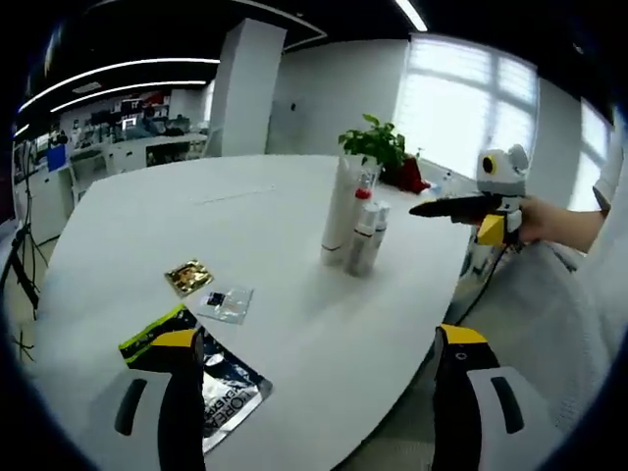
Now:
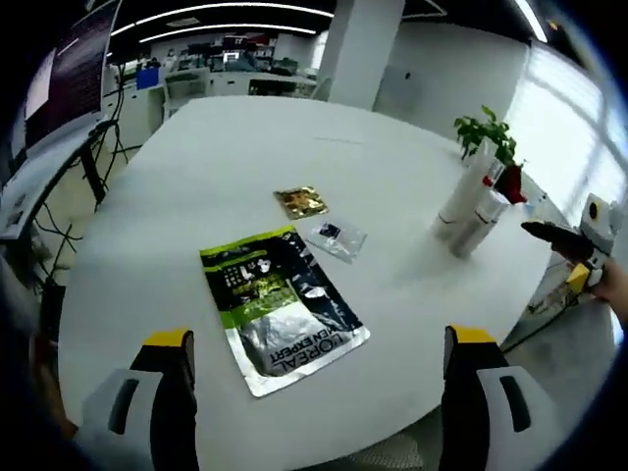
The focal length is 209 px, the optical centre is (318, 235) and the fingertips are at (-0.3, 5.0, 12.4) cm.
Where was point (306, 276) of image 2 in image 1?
[203, 347]
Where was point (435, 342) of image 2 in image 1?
[349, 371]
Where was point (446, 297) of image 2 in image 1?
[352, 321]
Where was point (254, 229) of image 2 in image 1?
[154, 314]
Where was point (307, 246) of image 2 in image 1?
[198, 320]
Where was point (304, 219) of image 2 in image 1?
[193, 294]
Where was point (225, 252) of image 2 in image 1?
[136, 342]
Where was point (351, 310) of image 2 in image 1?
[251, 368]
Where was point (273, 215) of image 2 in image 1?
[167, 296]
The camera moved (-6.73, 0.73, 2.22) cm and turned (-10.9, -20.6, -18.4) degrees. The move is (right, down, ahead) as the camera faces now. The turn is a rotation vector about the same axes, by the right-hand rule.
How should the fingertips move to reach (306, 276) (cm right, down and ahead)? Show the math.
In image 1: (203, 347)
Lens distortion: too large to triangulate
Estimated depth ≈ 21.4 cm
Right of the camera = (x − centre x) × depth ÷ focal length = (306 − 318) × 21.4 ÷ 209 = -1.2 cm
Down from the camera = (y − centre y) × depth ÷ focal length = (276 − 235) × 21.4 ÷ 209 = 4.2 cm
From the fingertips = (right, down, depth) − fingertips = (-1.2, 4.2, 21.4) − (-0.3, 5.0, 12.4) = (-0.9, -0.8, 9.0) cm
Would the fingertips close on that exact spot? no
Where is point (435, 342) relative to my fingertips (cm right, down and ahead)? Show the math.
In image 1: (349, 371)
Lens distortion: too large to triangulate
Estimated depth ≈ 18.5 cm
Right of the camera ≈ 13.1 cm
Down from the camera ≈ 12.1 cm
From the fingertips = (right, down, depth) − fingertips = (13.1, 12.1, 18.5) − (-0.3, 5.0, 12.4) = (13.4, 7.1, 6.1) cm
Would the fingertips close on that exact spot? no
